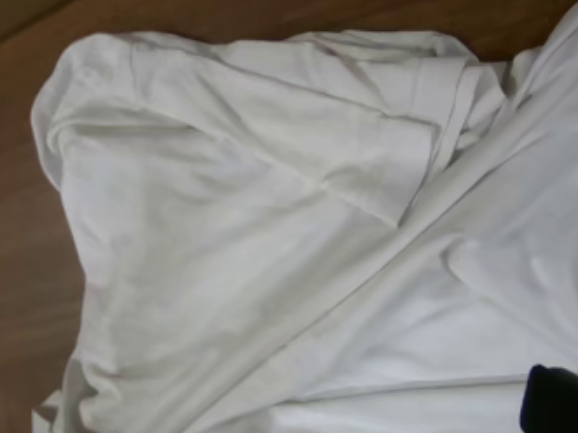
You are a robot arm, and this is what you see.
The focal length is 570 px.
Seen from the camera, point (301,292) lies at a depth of 34.5 centimeters.
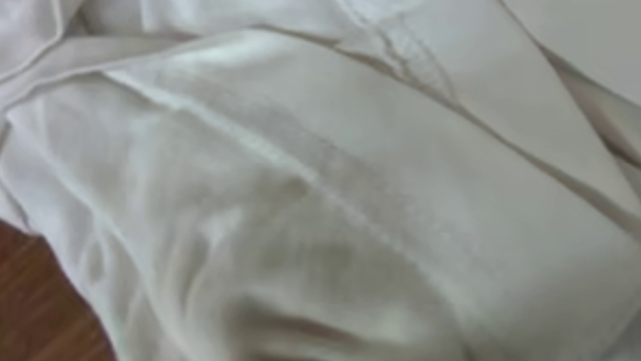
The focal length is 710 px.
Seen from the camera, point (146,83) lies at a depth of 14.4 centimeters.
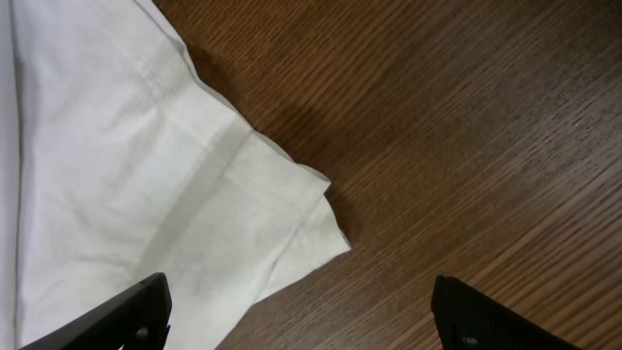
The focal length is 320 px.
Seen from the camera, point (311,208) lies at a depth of 16.1 centimeters.
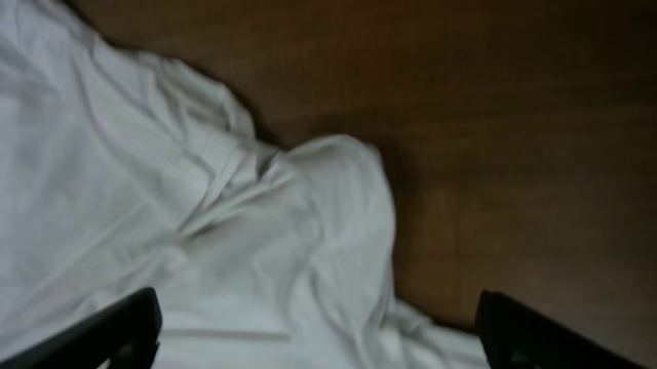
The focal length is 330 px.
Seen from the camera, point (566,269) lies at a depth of 22.7 centimeters.
